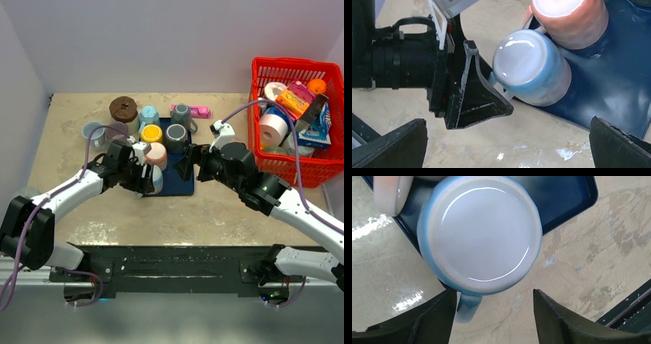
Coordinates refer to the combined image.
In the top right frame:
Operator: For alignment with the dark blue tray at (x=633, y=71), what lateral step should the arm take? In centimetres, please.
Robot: right: 16.2 cm
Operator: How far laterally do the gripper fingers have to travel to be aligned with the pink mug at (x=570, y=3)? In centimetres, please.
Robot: right: 7.3 cm
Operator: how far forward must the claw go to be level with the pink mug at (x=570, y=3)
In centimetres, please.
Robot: 20.9 cm
